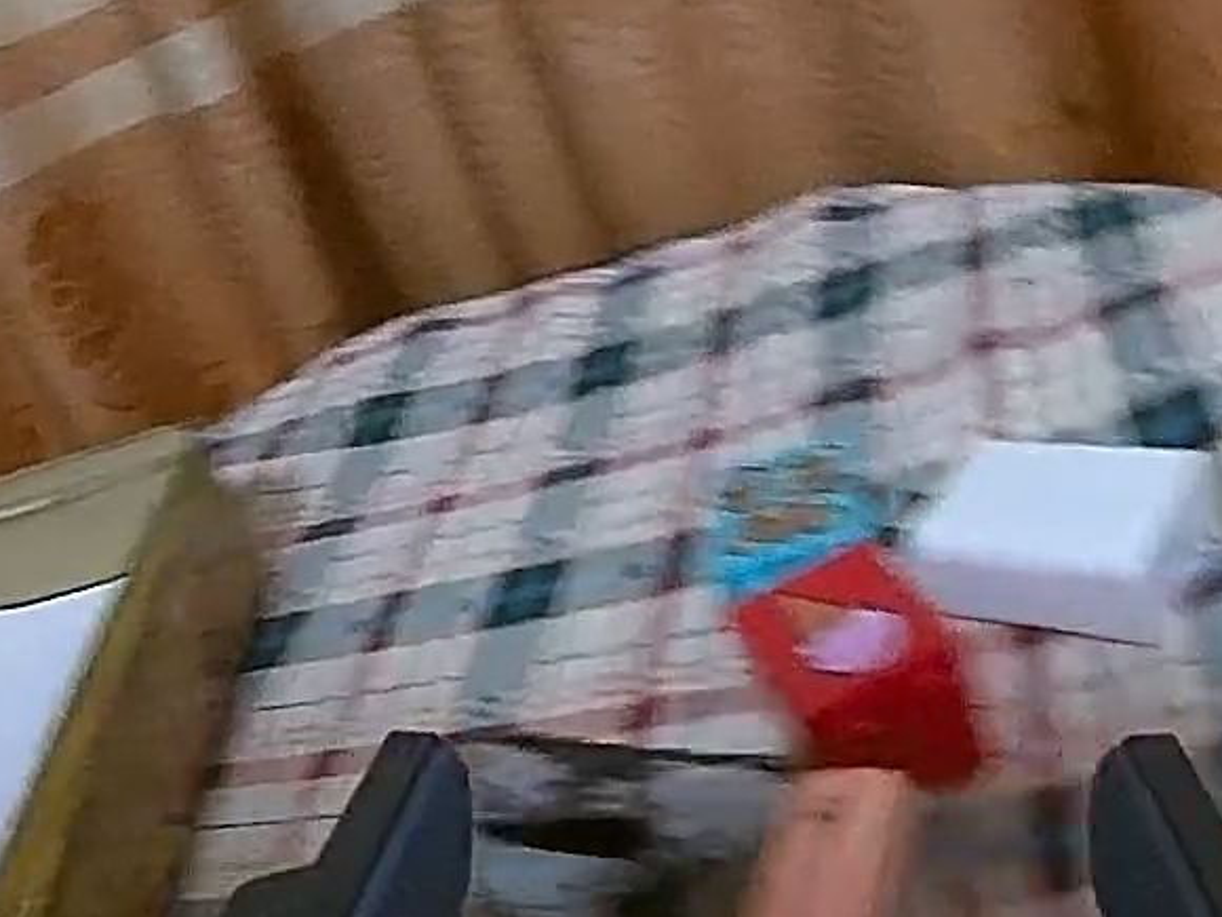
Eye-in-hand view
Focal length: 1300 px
Does moving the white cube at 1046,534 a short way to the right in the image take it farther from the red block at 845,639? yes
Drawing a vertical line through the small teal block at 799,504, how many of the white cube at 1046,534 and the small teal block at 799,504 lie strictly to its left in the picture: one or none? none
If you covered the left half of this photo with your hand, would most of the red block at 845,639 still be visible? yes
